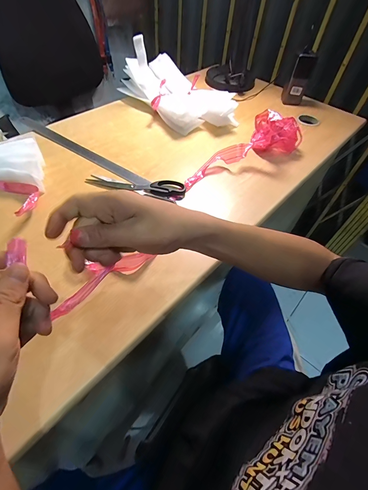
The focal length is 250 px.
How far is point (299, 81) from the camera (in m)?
0.728
